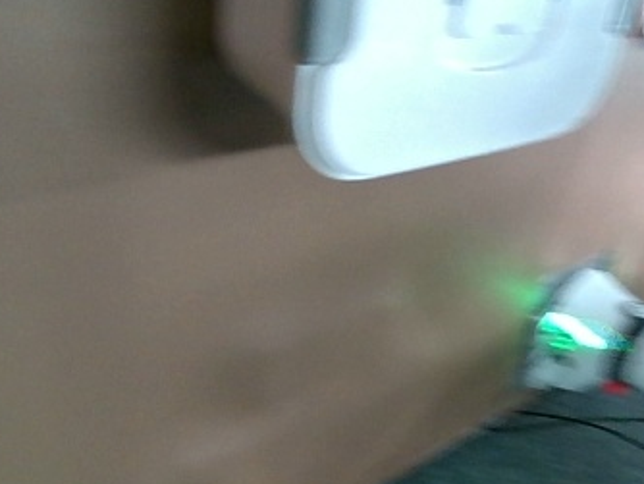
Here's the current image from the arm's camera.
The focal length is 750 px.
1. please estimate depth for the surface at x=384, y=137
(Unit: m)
It's about 0.510 m away.
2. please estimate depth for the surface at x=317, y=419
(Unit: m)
It's about 0.886 m away.
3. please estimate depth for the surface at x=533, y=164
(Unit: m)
It's about 0.923 m away.
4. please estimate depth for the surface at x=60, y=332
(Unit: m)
It's about 0.609 m away.
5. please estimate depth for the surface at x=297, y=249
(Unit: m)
It's about 0.735 m away.
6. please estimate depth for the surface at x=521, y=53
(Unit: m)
It's about 0.556 m away.
